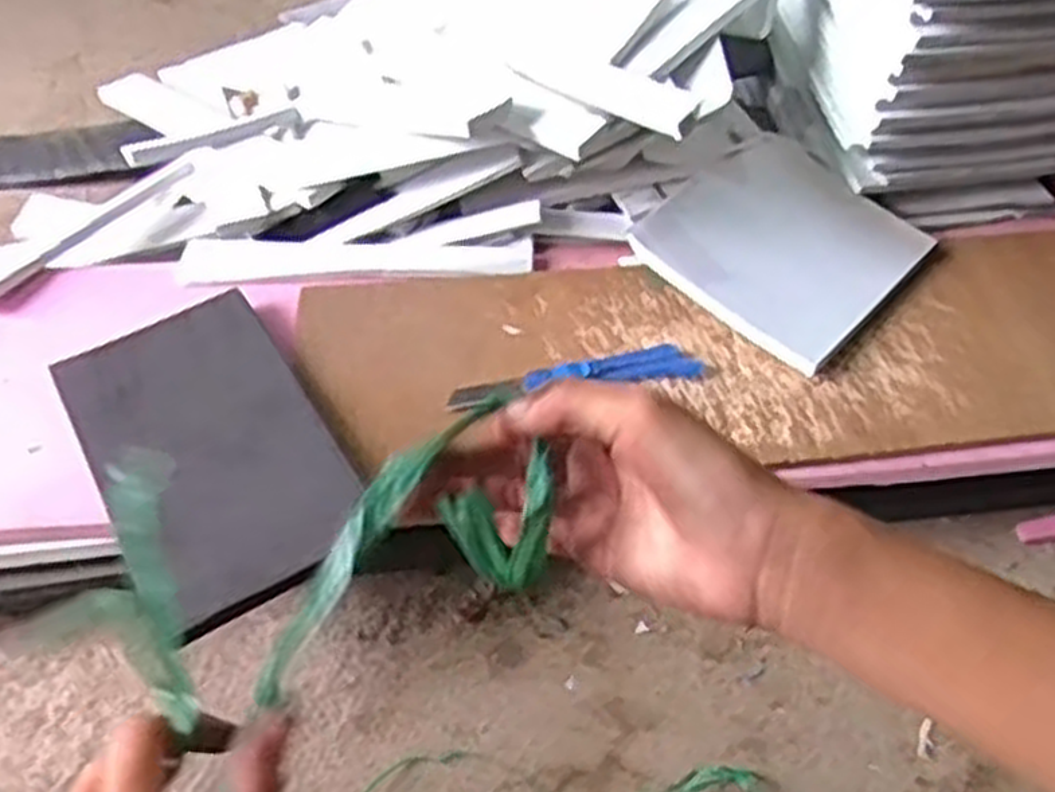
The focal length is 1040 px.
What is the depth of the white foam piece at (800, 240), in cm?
85.5
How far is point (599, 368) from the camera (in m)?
0.782
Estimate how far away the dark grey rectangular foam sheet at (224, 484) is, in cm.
72.5
